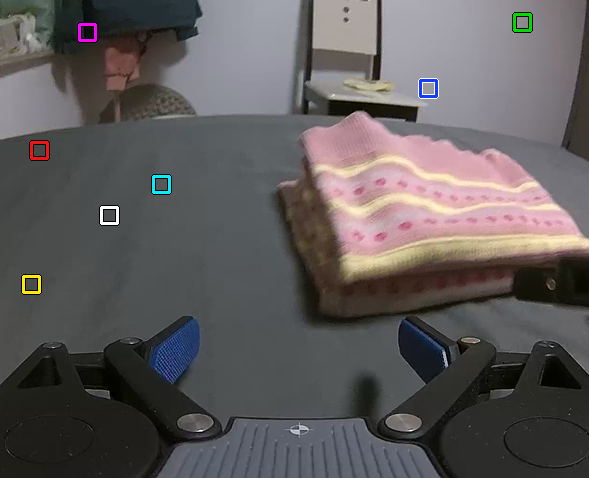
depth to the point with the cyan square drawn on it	33 centimetres
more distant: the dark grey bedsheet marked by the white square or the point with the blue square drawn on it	the point with the blue square drawn on it
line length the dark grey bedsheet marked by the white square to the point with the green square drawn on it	238 centimetres
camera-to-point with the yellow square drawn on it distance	19 centimetres
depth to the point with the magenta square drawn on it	93 centimetres
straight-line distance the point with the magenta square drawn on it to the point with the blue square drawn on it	165 centimetres
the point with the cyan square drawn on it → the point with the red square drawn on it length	26 centimetres
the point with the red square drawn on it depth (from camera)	40 centimetres
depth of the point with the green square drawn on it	154 centimetres
